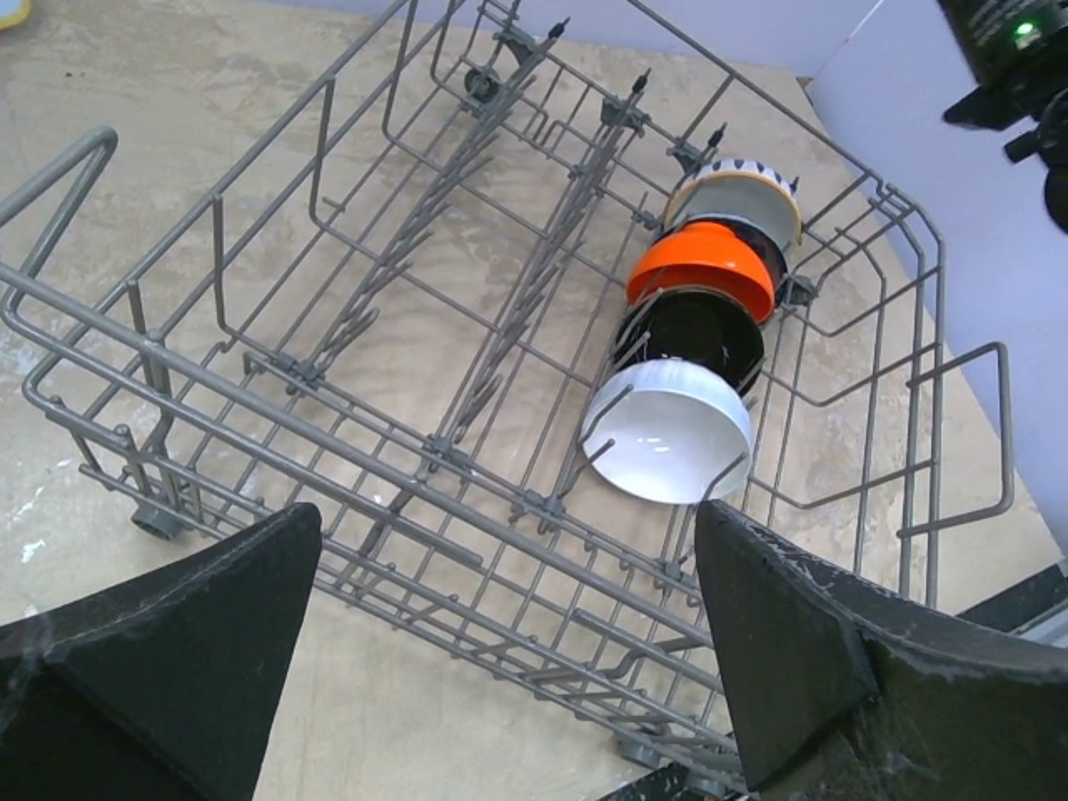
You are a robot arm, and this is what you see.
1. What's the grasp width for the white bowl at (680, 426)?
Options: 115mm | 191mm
115mm
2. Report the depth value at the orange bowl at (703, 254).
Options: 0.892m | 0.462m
0.462m
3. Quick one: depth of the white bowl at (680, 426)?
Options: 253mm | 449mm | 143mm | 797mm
449mm
